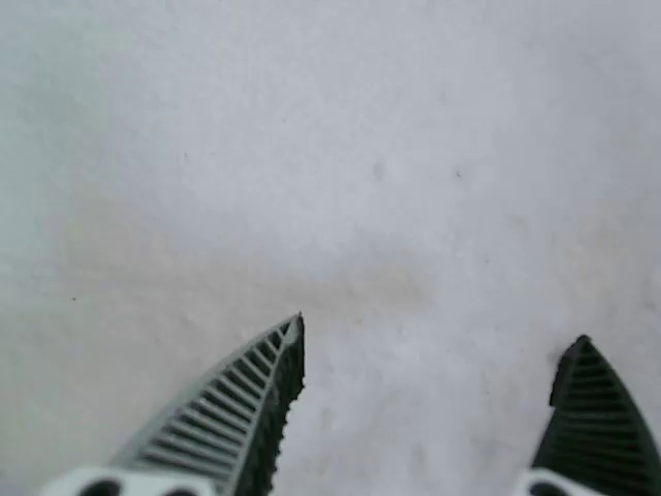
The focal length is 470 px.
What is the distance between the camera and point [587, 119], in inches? 7 in
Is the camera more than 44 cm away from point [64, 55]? Nope
